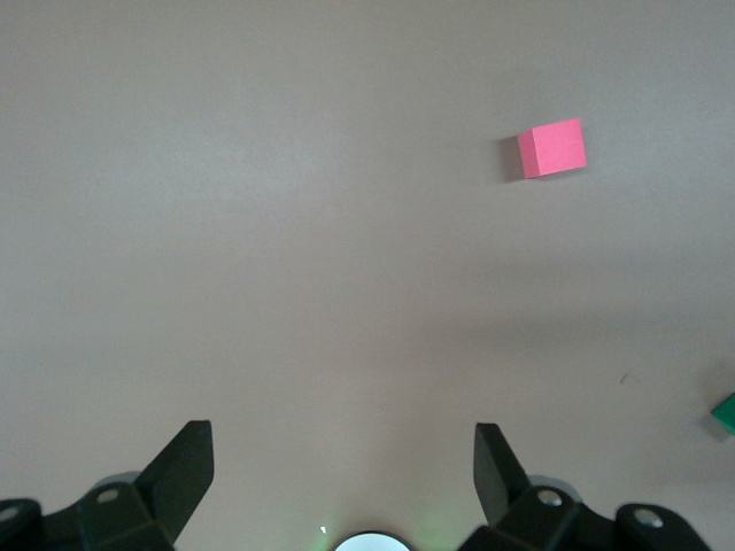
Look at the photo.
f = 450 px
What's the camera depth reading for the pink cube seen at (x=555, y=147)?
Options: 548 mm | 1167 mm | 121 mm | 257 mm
548 mm
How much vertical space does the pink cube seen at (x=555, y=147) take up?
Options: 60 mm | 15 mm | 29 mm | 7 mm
60 mm
